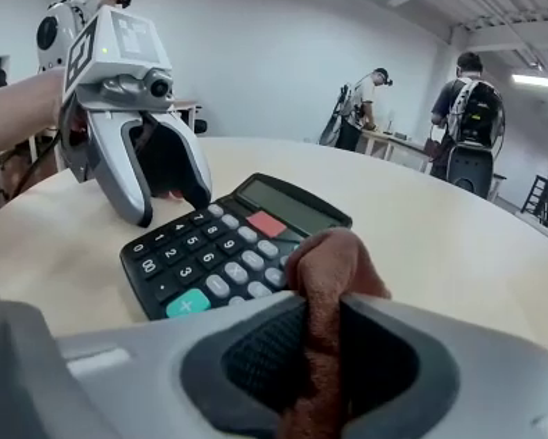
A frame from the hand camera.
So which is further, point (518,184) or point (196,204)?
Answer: Point (518,184).
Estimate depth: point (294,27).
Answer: 2.14 meters.
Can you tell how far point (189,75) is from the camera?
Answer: 2.50 meters.
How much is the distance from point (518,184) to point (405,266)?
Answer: 6.40 meters.
